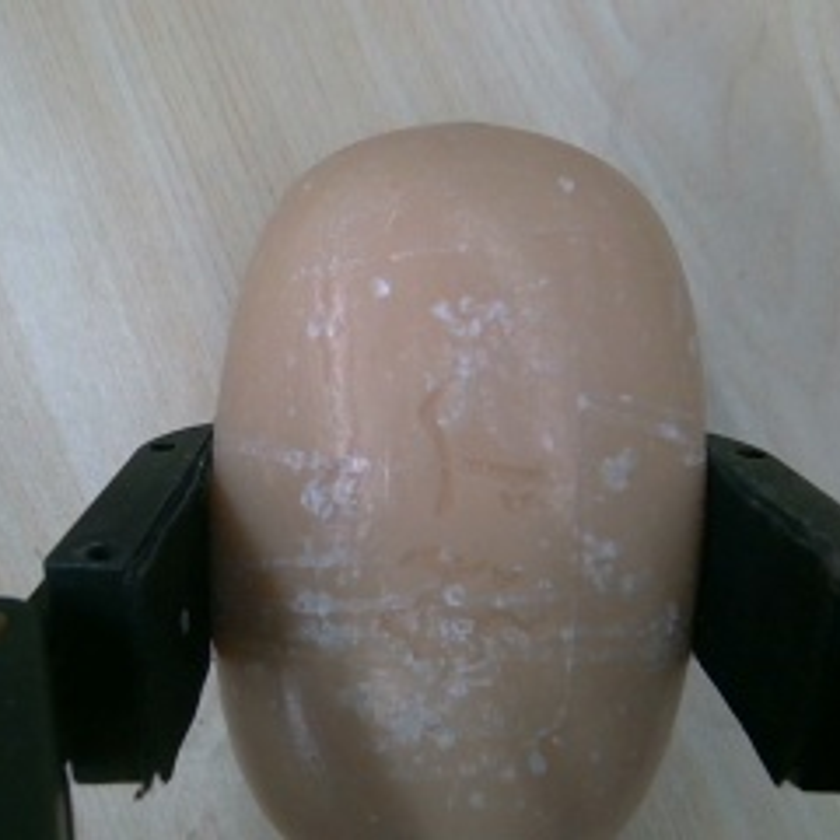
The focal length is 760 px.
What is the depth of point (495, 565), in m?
0.072
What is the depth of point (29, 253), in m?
0.139
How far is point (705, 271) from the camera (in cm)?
13.6
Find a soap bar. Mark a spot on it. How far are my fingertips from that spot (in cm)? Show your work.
Where the fingertips would meet: pixel (429, 463), depth ~ 11.2 cm
Soap bar: pixel (460, 477), depth ~ 7.2 cm
Ahead = object depth - fingertip depth = 7.2 - 11.2 = -4.0 cm
Right of the fingertips ~ 0.0 cm
Down from the fingertips ~ -0.1 cm
Total distance = sqrt(ahead**2 + right**2 + down**2) = sqrt((-4.0)**2 + 0.0**2 + (-0.1)**2) = 4.0 cm
